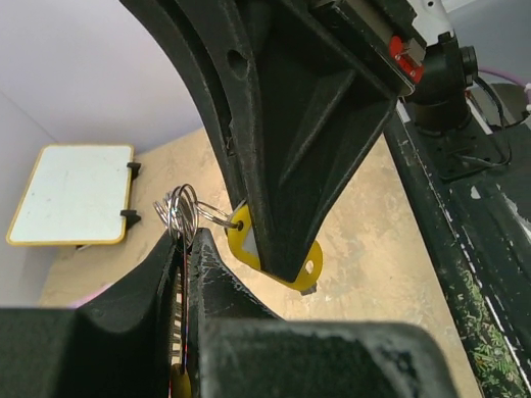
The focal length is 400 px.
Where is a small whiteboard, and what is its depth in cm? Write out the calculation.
Position in the image: (75, 197)
Opposite edges: (22, 195), (128, 195)
Apparent size = 128 - 22 = 106 px
Actual size ≈ 20.9 cm
Distance = focal length * actual size / apparent size = 400 * 20.9 / 106 = 78.9 cm
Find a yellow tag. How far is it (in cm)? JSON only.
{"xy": [242, 245], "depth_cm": 14.8}
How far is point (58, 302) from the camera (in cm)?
75.2
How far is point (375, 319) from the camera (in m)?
0.44
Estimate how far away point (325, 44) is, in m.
0.13
